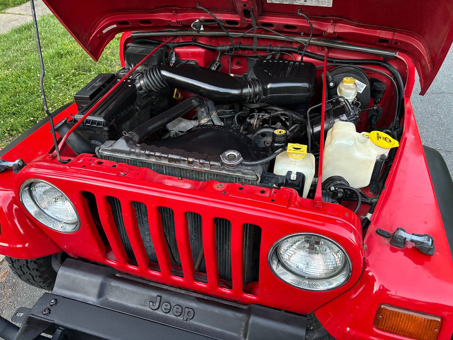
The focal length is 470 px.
What's the as-the-crow-flies distance from the black air intake tube at pixel (201, 83) to the aluminum radiator core at pixel (189, 155), in m?
=> About 0.43 m
To grasp the black air intake tube at pixel (201, 83), what opening width is needed, in m?
=> About 0.10 m
What's the real length of the headlight chrome ring at pixel (305, 263), longest dimension, in m?
=> About 0.22 m
The aluminum radiator core is how far from the camera, in m?
=> About 1.39 m
Distance of the headlight chrome ring at pixel (305, 263) from the lens, in m?
=> About 1.26 m
how big is the black air intake tube at pixel (201, 83) lengthwise
[m]
=> About 0.46 m
